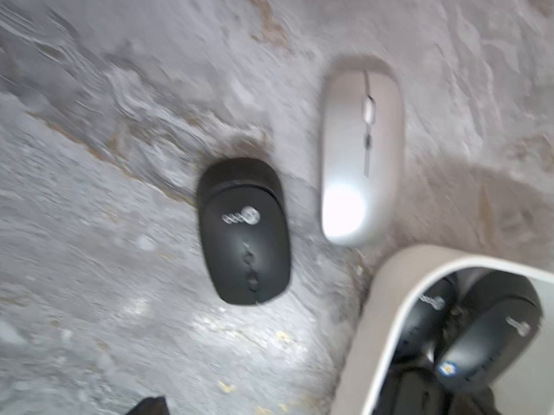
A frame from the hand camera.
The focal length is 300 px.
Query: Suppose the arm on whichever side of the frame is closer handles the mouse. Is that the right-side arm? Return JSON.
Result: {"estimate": "yes"}
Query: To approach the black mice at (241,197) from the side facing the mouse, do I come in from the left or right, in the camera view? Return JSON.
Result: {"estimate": "right"}
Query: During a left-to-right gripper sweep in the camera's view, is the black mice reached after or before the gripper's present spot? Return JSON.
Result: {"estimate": "before"}
